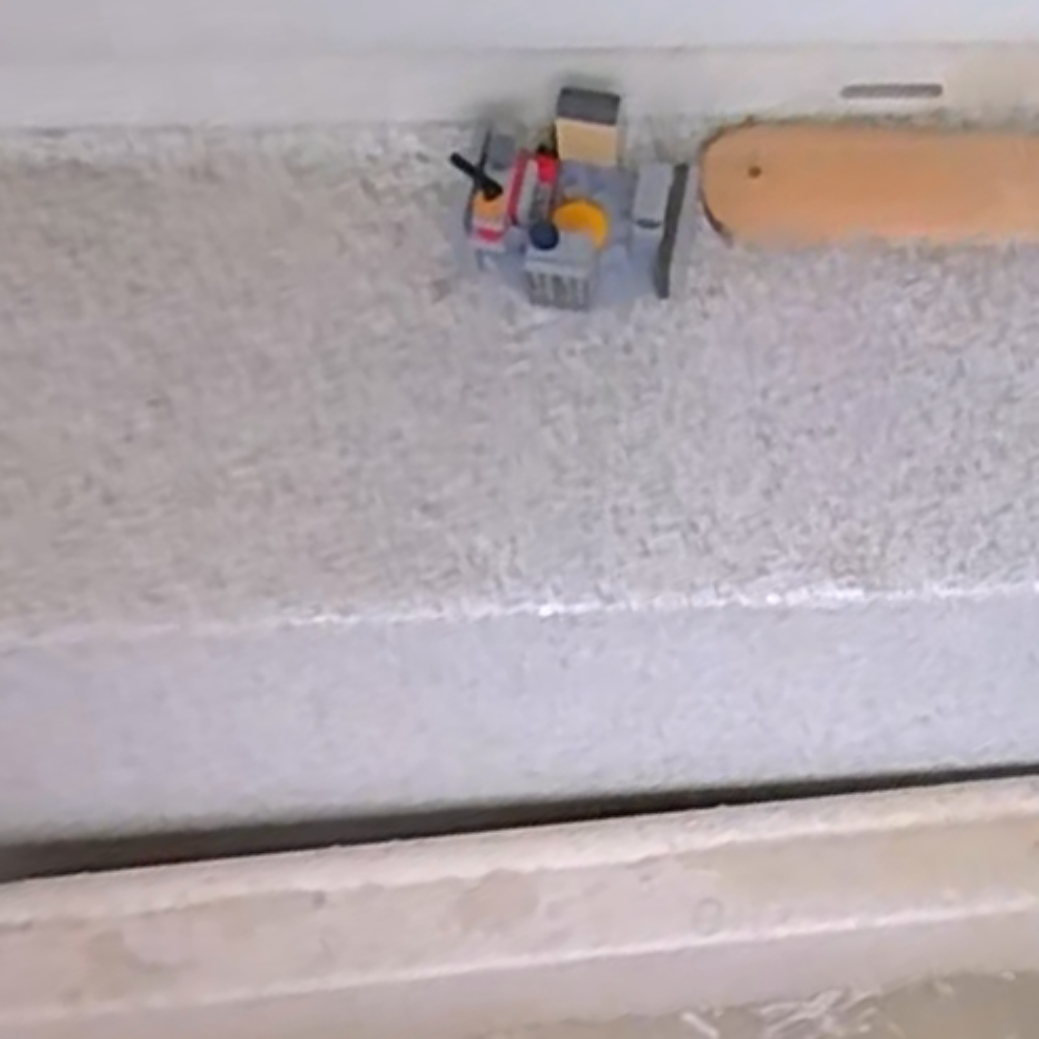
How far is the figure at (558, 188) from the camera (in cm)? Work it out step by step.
Opposite edges: (453, 166), (691, 166)
Actual size ≈ 6.2 cm
Size in pixels = 691 - 453 = 238 px
Focal length ≈ 1500 px
Distance = focal length · actual size / size in pixels = 1500 · 6.2 / 238 = 39.1 cm
